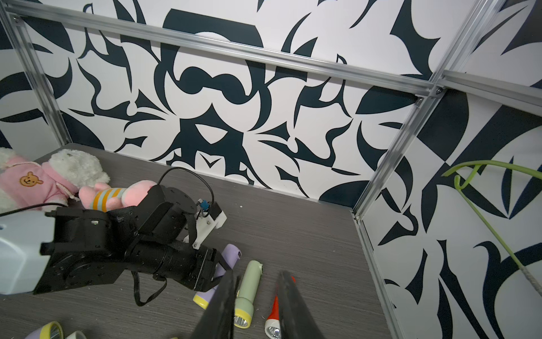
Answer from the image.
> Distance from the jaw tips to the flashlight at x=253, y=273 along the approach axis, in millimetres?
The flashlight at x=253, y=273: 219 millimetres.
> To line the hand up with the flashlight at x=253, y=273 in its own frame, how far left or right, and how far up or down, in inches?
Go 0.8 inches to the left and 11.4 inches down.
